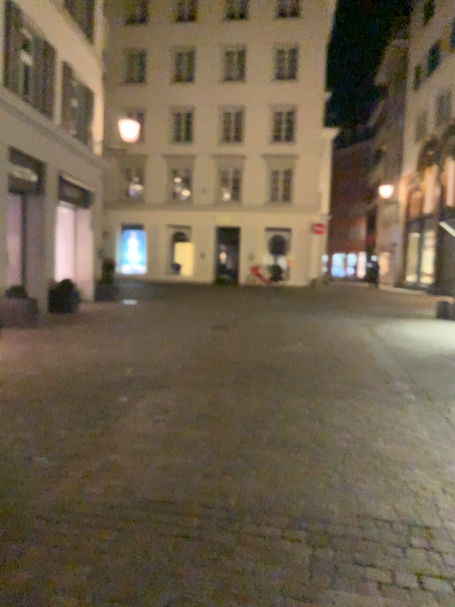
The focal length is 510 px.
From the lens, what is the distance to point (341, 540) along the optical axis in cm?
257

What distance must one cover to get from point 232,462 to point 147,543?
1075mm

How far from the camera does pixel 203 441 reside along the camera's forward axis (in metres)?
3.82

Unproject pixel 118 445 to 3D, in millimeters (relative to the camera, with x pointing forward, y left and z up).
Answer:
(3697, 779, -1074)

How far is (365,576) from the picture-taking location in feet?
7.56

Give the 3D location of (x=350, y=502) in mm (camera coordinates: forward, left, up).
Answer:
(2965, -718, -1190)

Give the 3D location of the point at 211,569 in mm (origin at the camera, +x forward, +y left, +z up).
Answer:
(2285, 70, -1213)

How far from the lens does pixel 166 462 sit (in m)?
3.43

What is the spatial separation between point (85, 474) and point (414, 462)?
88.9 inches

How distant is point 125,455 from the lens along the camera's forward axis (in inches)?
139

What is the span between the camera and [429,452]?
382 centimetres

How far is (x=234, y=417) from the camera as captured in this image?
4375 millimetres

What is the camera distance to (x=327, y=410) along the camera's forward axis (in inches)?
183

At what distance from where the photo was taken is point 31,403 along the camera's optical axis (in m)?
4.57

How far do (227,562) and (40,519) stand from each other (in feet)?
3.40
